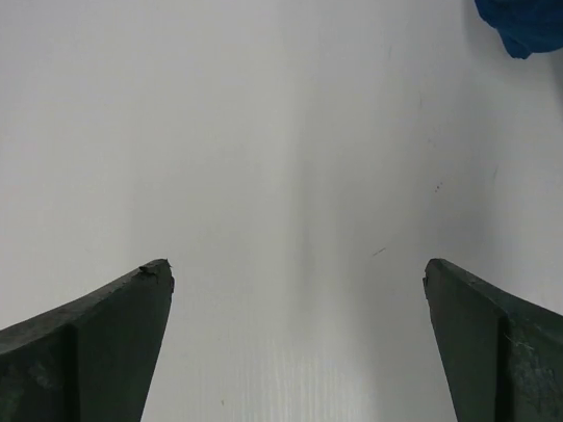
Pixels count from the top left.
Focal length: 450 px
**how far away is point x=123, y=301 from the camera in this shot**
approximately 11.1 centimetres

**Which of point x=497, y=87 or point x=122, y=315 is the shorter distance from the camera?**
point x=122, y=315

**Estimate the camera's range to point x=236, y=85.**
approximately 39.6 centimetres

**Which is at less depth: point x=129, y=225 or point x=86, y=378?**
point x=86, y=378

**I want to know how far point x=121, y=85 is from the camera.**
approximately 43.5 centimetres

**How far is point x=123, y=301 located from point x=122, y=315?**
approximately 0.3 centimetres

